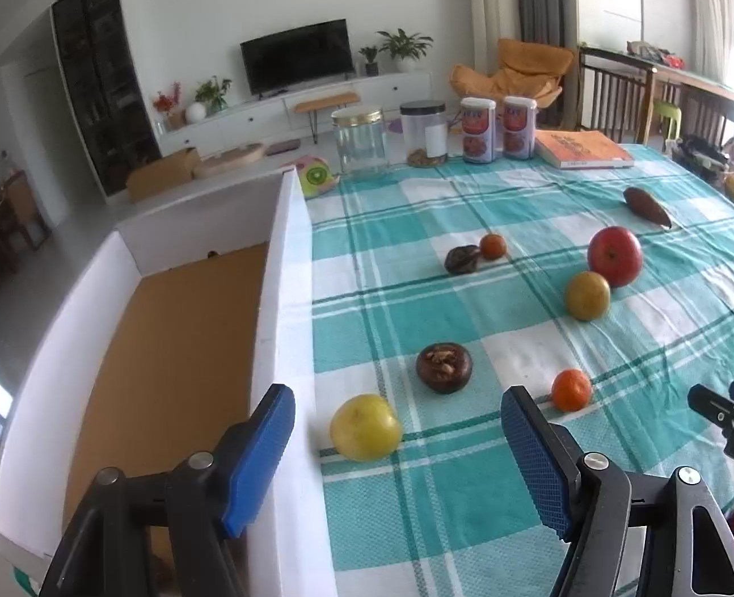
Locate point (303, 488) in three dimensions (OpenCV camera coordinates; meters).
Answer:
(-0.041, 0.116, 0.191)

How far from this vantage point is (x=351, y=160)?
585 millimetres

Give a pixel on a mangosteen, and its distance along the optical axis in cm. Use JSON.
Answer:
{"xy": [443, 367], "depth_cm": 26.5}

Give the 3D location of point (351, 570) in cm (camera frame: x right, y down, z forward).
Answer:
(-1.4, 18.2, 18.3)

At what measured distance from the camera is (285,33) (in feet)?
6.895

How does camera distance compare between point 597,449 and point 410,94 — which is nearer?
point 597,449

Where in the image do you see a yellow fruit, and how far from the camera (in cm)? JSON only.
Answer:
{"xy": [365, 427], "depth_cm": 22.2}

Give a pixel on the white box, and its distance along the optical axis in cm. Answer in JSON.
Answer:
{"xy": [281, 319], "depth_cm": 23.3}

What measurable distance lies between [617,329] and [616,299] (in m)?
0.046

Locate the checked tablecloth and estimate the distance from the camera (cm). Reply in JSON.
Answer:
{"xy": [683, 286], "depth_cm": 29.8}

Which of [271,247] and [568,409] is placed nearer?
[568,409]

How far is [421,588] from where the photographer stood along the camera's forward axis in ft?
0.546

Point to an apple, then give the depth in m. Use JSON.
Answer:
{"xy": [614, 256], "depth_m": 0.297}

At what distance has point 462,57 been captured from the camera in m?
2.347

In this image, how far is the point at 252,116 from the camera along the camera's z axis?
2402mm

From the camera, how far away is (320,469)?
0.787ft

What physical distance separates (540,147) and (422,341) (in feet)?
1.675

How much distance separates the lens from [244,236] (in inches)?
18.34

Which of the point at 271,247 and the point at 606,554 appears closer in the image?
the point at 606,554

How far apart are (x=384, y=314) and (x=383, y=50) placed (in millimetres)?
2777

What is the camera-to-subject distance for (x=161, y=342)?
1.195 ft

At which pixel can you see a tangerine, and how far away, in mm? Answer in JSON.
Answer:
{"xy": [572, 391], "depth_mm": 225}

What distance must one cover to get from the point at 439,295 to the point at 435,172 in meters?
0.316
